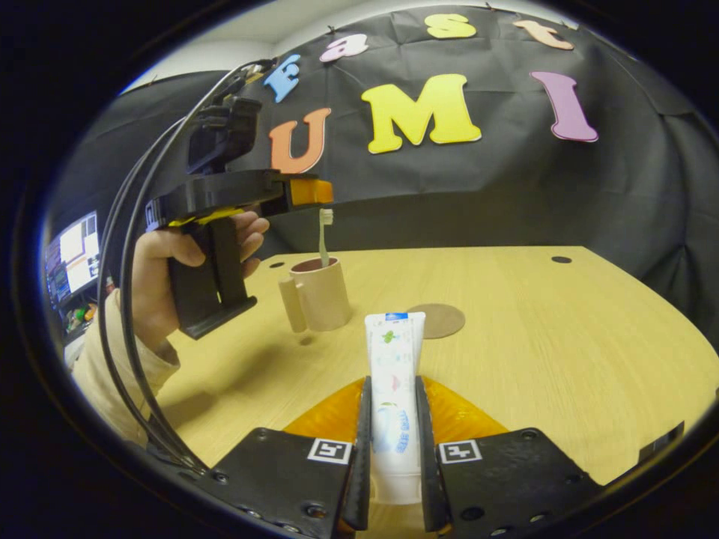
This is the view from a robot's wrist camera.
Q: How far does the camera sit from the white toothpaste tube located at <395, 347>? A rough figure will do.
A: Roughly 138 millimeters
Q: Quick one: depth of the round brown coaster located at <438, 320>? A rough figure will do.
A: Roughly 326 millimeters
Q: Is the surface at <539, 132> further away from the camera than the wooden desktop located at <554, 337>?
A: Yes
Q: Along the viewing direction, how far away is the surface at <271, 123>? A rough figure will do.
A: Roughly 860 millimeters
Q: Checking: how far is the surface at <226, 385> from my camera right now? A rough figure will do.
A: Roughly 252 millimeters
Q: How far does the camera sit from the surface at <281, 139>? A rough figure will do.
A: Roughly 858 millimeters
